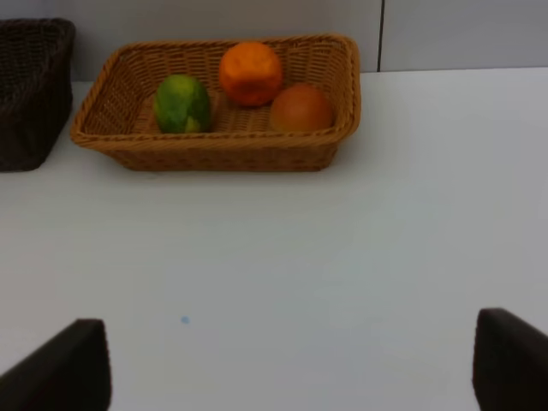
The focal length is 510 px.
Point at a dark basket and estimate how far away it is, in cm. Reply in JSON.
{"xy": [35, 46], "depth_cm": 60.0}
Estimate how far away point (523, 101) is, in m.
0.595
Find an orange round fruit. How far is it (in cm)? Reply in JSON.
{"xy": [250, 70], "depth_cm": 56.7}
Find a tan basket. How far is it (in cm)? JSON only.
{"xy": [115, 123], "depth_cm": 57.9}
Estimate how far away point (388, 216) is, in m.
0.494
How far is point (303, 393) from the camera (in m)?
0.384
